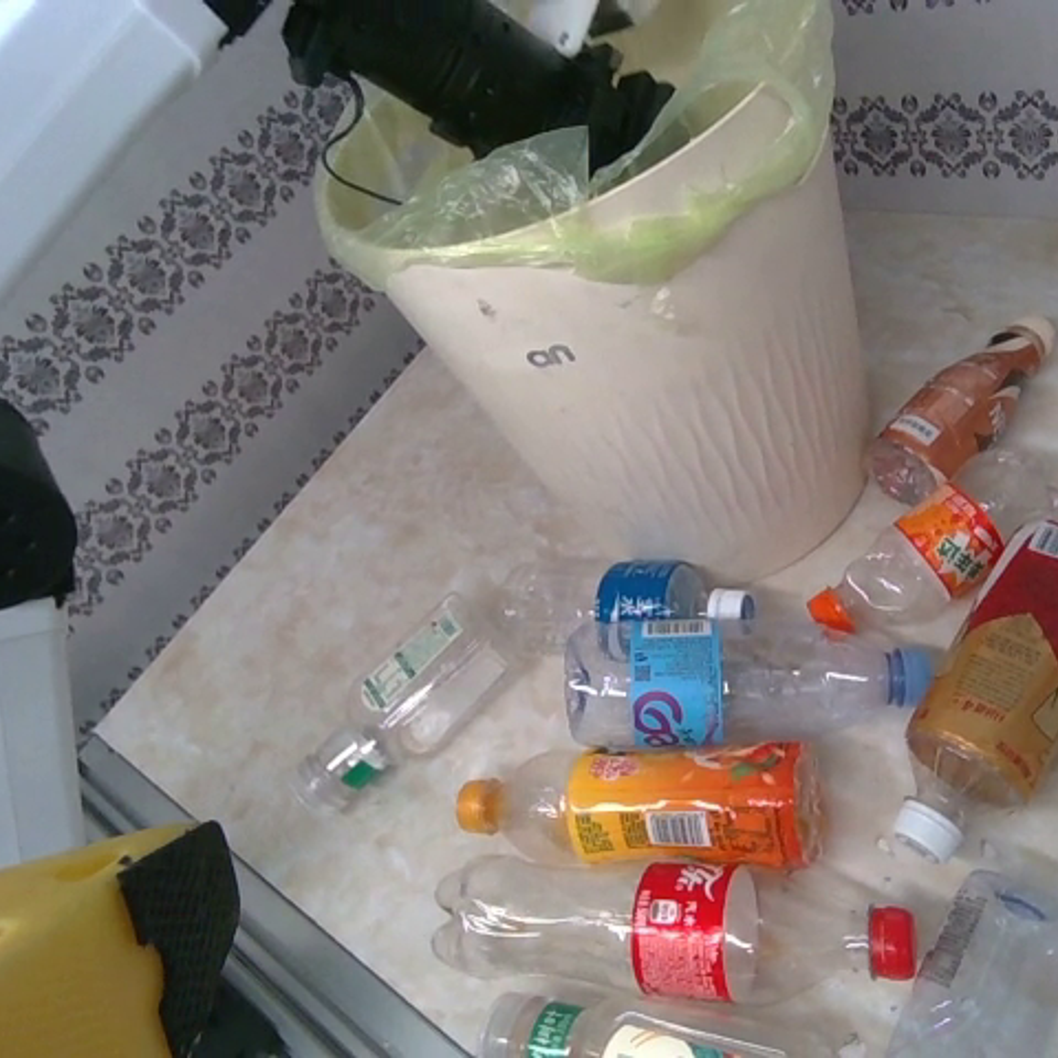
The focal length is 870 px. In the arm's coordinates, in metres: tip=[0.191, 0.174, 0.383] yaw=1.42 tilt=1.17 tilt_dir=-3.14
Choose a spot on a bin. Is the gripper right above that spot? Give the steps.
Bin: at (653, 375)
Where the gripper would land: below the image
Gap right in the image ≈ -0.059 m
Gap up in the image ≈ 0.291 m
Image right, in the arm's axes = (cos(yaw), sin(yaw)) = (cos(1.42), sin(1.42)) = (0.150, 0.989)
Image up, in the arm's axes = (-sin(yaw), cos(yaw)) = (-0.989, 0.150)
Move = gap right × image right + gap up × image up = -0.059 × (0.150, 0.989) + 0.291 × (-0.989, 0.150) = (-0.297, -0.015) m
Target = tip + move = (0.191, 0.174) + (-0.297, -0.015) = (-0.106, 0.159) m
Distance to move = √((-0.297)² + (-0.015)²) = 0.297 m
Lined up (within 0.02 m)? 0.297 ≥ 0.02, so no
